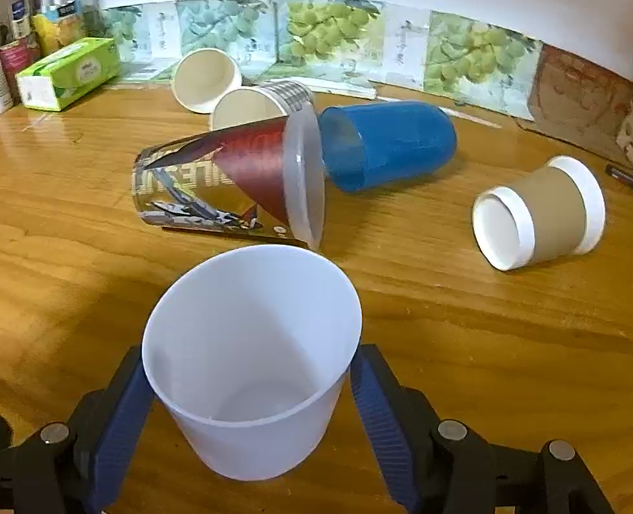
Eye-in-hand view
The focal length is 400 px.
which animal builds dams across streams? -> Beavers build dams across streams.
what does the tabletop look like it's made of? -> Wood, or a wood-look finish
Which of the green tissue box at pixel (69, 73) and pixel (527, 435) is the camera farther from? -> The green tissue box at pixel (69, 73).
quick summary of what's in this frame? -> A gripper is around a white cup, with several other cups lying on their sides on a table behind it.
